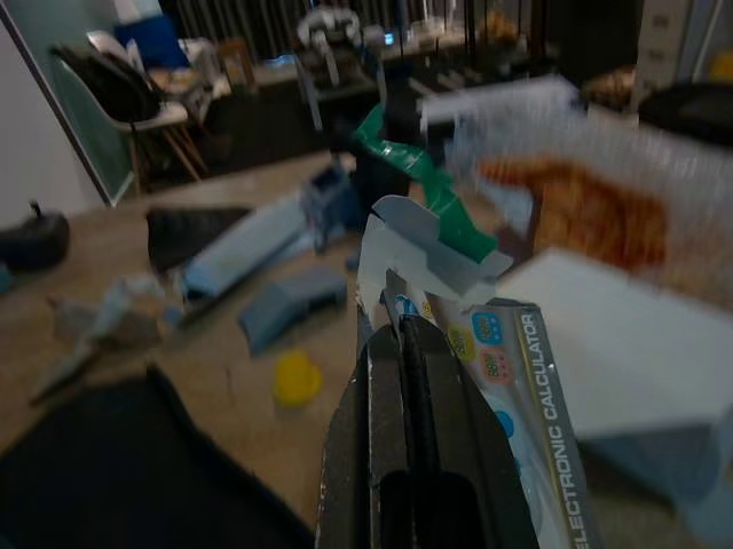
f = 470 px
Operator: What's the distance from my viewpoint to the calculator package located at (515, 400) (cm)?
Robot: 13.1cm.
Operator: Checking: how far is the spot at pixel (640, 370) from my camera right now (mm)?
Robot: 169mm.
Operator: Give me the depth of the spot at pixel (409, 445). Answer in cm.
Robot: 7.0cm.
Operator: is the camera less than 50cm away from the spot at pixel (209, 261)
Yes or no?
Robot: Yes.
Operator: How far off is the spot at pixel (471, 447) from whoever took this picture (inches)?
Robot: 2.7in.
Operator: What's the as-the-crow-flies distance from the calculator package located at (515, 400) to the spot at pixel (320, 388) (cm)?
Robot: 17.0cm.
